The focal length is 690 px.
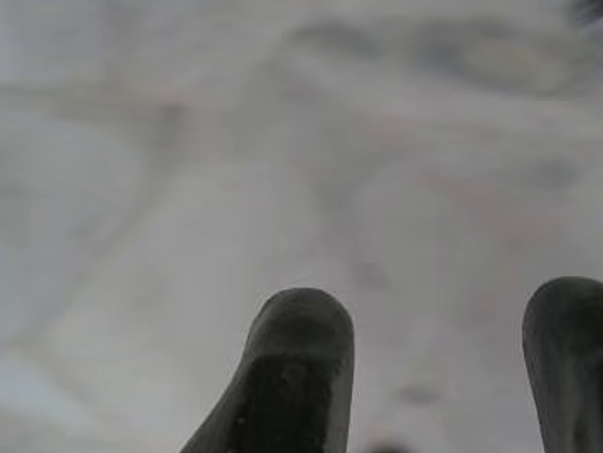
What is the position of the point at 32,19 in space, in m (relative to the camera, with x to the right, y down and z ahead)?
(-0.304, -0.235, 0.850)

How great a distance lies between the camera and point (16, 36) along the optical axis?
84.9 centimetres

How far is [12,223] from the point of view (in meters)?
0.791

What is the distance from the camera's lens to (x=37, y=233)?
78.1 centimetres

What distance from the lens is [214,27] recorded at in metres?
0.810

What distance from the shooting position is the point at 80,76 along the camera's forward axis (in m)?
0.823

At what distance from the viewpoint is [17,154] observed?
81.4 cm

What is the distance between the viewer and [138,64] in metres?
0.814

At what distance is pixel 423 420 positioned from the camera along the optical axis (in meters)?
0.623

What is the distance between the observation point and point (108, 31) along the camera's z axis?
831 millimetres
